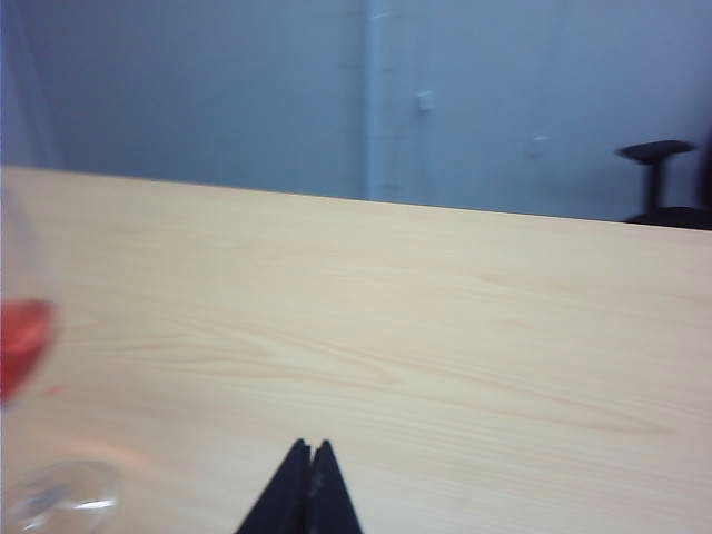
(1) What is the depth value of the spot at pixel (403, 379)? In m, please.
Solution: It's roughly 0.422 meters from the lens.
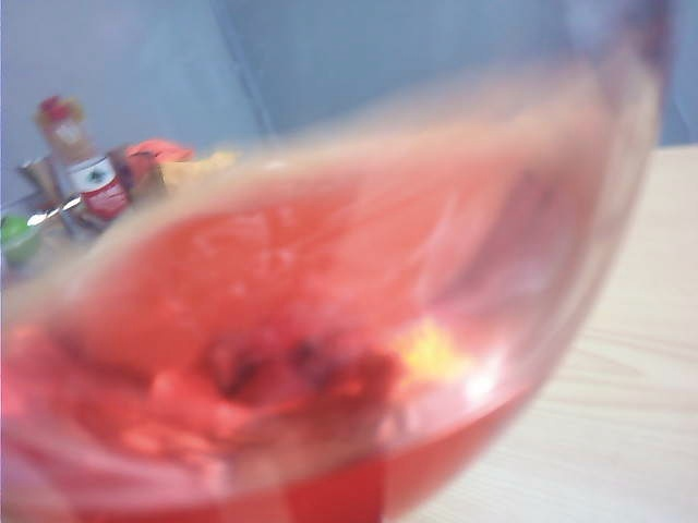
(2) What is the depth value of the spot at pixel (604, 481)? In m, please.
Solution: It's roughly 0.253 meters from the lens.
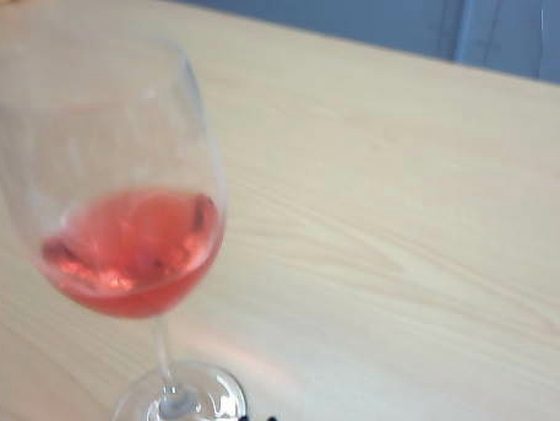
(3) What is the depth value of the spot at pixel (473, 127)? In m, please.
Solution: It's roughly 0.590 meters from the lens.
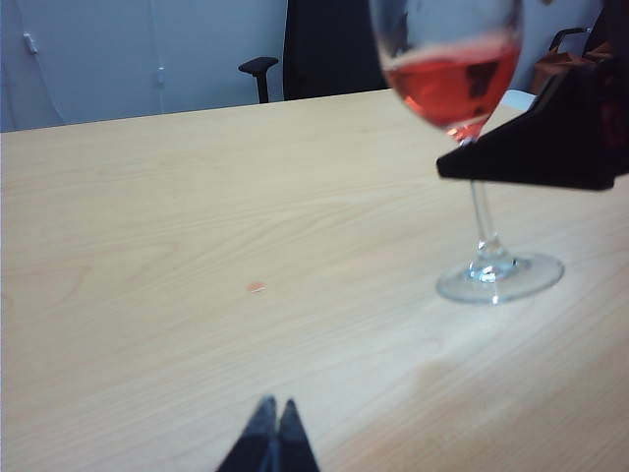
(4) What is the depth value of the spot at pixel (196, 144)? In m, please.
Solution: It's roughly 0.629 meters from the lens.
